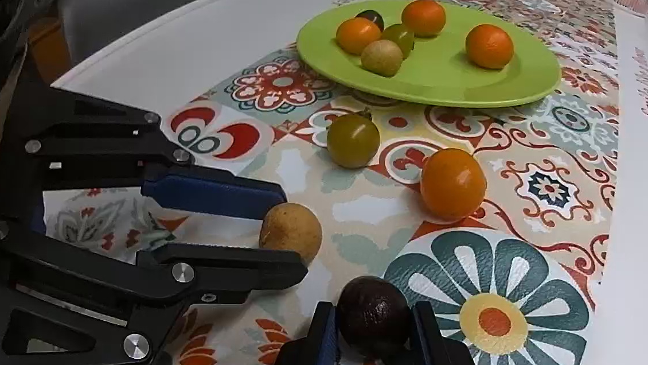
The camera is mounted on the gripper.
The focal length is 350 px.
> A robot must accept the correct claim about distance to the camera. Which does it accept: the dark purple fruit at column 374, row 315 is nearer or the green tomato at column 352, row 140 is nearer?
the dark purple fruit is nearer
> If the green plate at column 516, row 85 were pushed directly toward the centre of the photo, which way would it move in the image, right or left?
left
